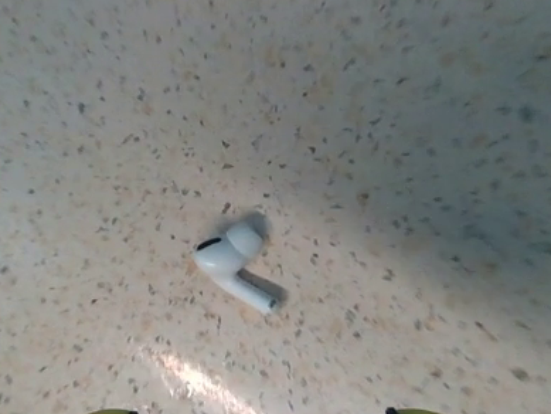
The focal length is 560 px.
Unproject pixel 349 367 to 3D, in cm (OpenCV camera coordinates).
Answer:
(2.3, 5.1, 17.5)

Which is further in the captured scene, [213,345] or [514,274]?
[213,345]

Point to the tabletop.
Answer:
[478,70]

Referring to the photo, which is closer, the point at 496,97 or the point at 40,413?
the point at 496,97

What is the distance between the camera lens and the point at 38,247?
0.713 feet

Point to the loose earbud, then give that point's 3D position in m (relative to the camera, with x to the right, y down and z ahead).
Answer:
(234, 257), at (-0.013, 0.016, 0.178)

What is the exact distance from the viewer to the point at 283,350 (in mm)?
182

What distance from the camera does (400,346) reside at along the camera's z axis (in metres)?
0.170

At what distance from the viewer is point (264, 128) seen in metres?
0.188

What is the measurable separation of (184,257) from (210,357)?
0.119ft

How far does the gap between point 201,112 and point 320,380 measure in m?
0.100

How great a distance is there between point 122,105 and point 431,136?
11.2 cm

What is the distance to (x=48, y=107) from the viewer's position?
8.62 inches

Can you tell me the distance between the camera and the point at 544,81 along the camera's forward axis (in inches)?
6.33

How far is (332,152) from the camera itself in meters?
0.180

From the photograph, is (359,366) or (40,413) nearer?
(359,366)

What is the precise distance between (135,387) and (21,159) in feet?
0.337

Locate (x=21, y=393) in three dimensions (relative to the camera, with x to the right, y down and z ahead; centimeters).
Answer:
(-10.3, 7.6, 21.7)

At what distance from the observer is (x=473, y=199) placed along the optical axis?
0.543ft
